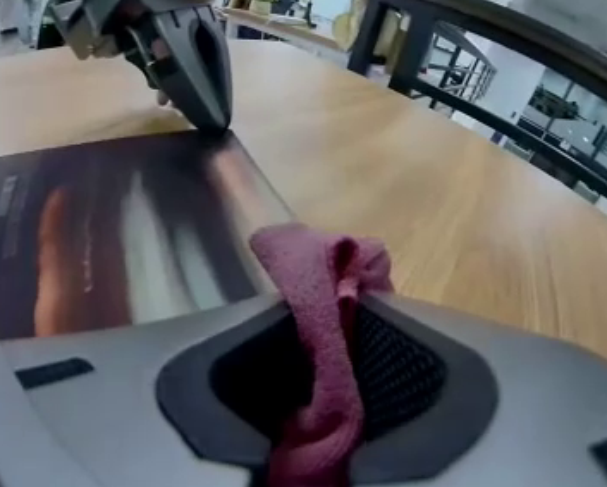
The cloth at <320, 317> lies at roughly 9.5 cm from the camera.
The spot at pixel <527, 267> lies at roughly 17.5 cm from the camera.
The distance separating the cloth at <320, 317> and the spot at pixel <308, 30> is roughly 127.0 cm.
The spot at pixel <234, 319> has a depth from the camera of 8.6 cm.
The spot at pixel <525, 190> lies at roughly 27.5 cm from the camera.
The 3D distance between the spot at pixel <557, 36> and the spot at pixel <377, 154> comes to 50.4 cm.
